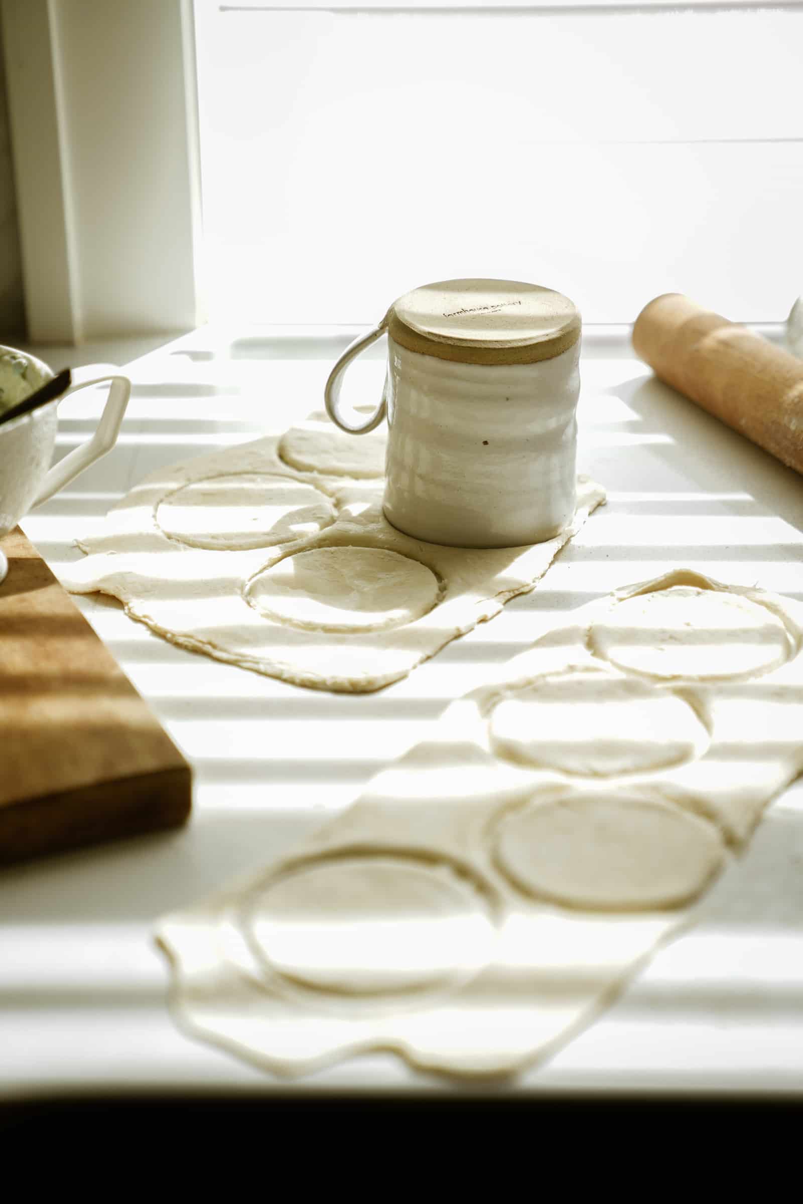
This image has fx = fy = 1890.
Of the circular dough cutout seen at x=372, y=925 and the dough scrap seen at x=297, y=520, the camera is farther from the dough scrap.
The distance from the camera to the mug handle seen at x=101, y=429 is 79.4 cm.
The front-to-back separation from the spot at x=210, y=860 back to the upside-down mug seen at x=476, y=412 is 15.5 cm.
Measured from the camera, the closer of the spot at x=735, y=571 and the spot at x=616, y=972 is the spot at x=616, y=972.
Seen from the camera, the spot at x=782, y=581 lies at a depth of 83.0 cm.
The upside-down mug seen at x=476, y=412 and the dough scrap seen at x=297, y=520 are 11.0 cm apart.
